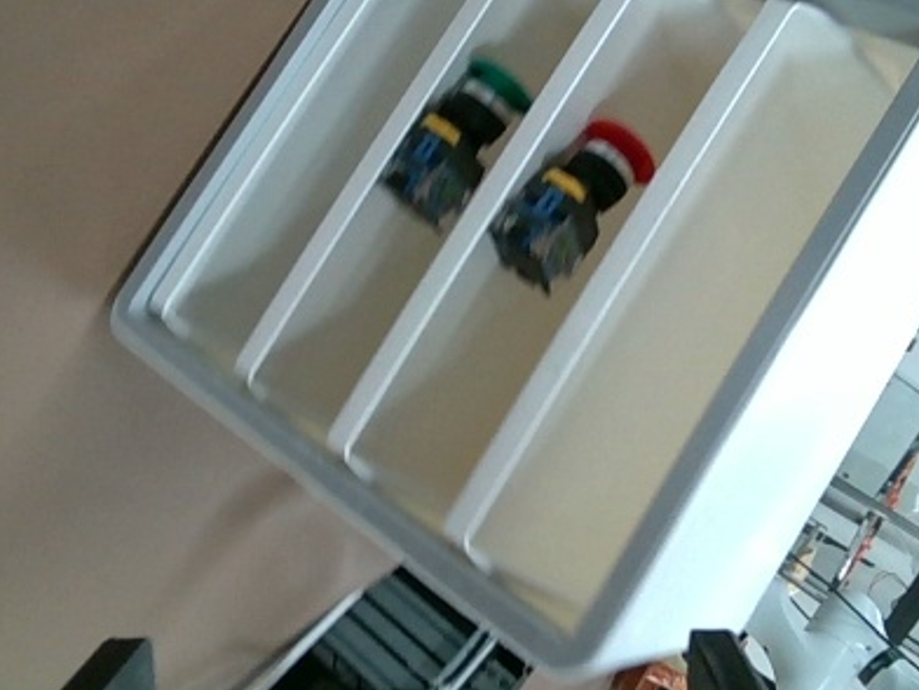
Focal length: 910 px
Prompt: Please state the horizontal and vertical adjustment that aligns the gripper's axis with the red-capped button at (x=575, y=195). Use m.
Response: Right 0.05 meters, up 0.09 meters

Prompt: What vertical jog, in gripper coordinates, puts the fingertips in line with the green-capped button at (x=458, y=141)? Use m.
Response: Up 0.12 meters

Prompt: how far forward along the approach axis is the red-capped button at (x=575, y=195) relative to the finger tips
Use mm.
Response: 230 millimeters

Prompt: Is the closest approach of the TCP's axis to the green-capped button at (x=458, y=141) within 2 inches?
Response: Nope

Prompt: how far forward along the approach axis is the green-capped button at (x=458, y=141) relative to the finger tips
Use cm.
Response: 26 centimeters

